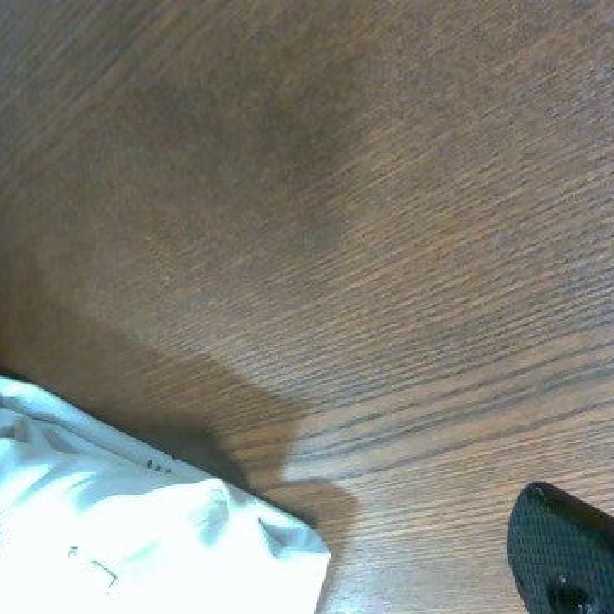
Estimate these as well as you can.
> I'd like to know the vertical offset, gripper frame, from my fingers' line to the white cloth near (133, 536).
Down by 10.2 centimeters
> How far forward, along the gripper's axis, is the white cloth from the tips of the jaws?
8.8 centimeters
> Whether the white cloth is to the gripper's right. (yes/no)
No
